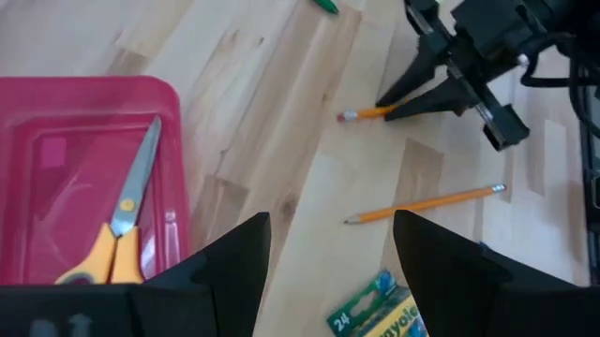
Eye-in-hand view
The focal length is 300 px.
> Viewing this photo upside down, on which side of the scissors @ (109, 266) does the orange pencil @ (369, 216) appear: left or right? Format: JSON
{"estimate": "left"}
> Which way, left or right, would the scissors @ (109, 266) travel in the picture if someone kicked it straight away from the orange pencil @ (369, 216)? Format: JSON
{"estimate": "left"}
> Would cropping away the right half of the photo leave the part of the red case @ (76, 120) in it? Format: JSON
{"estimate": "yes"}
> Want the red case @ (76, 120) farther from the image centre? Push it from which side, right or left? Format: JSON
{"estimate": "right"}
